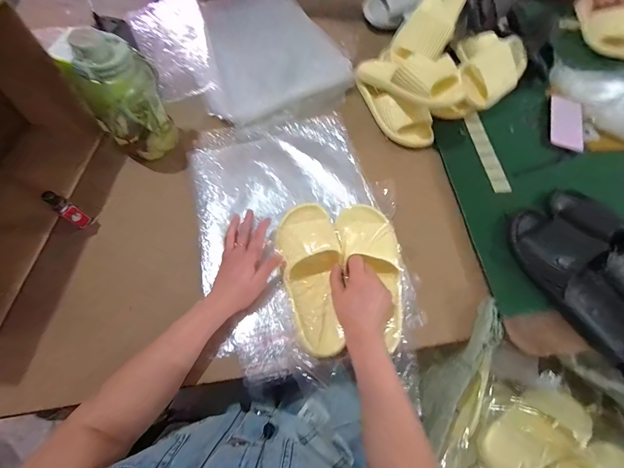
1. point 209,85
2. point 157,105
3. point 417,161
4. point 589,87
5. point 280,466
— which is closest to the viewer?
point 280,466

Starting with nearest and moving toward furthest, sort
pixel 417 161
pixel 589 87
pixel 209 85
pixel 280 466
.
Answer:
1. pixel 280 466
2. pixel 209 85
3. pixel 417 161
4. pixel 589 87

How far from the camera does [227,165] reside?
0.577 meters

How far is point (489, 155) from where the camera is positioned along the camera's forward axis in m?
0.644

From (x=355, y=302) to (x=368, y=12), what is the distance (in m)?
0.760

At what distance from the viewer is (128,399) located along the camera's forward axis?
1.230ft

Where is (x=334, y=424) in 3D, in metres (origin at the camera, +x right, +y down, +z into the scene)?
(0.039, 0.330, 0.522)

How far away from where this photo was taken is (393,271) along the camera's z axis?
47.8 centimetres

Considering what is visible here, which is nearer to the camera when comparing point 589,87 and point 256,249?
point 256,249

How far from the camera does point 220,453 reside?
0.279 meters

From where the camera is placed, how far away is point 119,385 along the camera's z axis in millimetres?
376

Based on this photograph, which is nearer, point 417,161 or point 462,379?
point 462,379

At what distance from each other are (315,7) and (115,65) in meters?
0.595

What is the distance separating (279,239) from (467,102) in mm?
523

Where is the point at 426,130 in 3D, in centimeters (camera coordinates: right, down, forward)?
(24.0, -21.7, 63.3)

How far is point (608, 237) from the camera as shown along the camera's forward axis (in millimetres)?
500

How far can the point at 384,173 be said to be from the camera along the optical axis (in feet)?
2.133

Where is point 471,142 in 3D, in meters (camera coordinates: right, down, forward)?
(0.348, -0.199, 0.658)

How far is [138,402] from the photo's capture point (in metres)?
0.380

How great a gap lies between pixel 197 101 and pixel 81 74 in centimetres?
20.2

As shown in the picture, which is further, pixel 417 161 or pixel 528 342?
pixel 417 161

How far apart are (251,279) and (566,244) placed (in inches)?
22.01

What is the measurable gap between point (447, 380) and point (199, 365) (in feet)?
1.289
